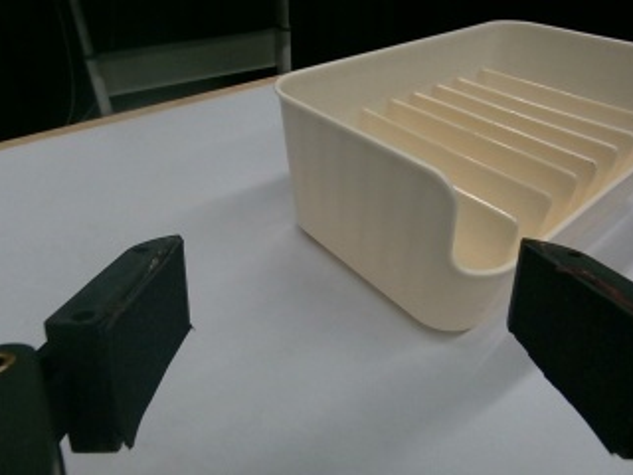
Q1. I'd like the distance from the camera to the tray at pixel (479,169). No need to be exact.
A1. Approx. 23 centimeters.

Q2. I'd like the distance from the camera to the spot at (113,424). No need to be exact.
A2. Approx. 7 centimeters.

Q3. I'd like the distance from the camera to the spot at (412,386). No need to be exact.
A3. Approx. 19 centimeters.

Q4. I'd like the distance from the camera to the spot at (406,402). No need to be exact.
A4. Approx. 19 centimeters.

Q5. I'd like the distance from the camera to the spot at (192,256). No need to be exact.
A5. Approx. 26 centimeters.

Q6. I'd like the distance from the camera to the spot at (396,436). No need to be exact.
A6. Approx. 17 centimeters.

